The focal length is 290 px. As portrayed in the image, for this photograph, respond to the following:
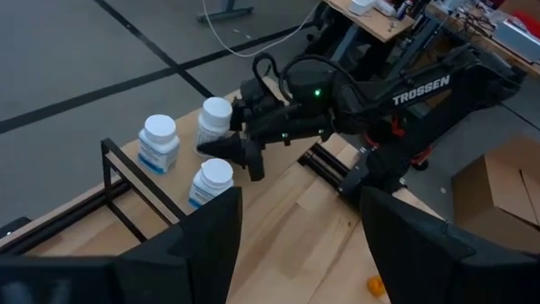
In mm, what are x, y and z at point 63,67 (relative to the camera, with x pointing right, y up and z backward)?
(-1269, 521, -1827)

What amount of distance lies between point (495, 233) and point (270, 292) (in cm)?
217.0

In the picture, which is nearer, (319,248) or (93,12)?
(319,248)

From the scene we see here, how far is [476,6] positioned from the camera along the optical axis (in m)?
2.134

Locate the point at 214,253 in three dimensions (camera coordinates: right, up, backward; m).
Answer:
(-0.014, -0.025, -0.073)

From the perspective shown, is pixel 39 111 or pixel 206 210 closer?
pixel 206 210

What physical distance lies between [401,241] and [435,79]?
455 millimetres

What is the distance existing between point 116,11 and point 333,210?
2.534 m

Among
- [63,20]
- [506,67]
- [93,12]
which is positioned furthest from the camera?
[93,12]

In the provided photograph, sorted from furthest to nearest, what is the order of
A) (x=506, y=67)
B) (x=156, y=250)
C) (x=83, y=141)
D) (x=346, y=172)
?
(x=83, y=141)
(x=346, y=172)
(x=506, y=67)
(x=156, y=250)

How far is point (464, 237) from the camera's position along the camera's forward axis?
0.067 m

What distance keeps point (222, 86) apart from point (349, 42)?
104.7 centimetres

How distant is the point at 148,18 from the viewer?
8.166ft

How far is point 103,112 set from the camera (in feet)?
5.652

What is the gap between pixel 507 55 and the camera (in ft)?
5.960

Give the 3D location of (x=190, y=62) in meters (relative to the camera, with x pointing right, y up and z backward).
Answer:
(-0.623, 0.704, -2.311)

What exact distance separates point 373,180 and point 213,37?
237.3 cm

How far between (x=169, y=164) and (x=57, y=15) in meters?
2.370

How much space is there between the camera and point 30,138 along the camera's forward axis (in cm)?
146.5

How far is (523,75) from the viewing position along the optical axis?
0.466 meters

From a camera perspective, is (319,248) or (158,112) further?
(158,112)

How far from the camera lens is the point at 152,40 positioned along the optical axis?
2317 mm

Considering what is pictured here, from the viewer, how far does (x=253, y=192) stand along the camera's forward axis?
18.70 inches
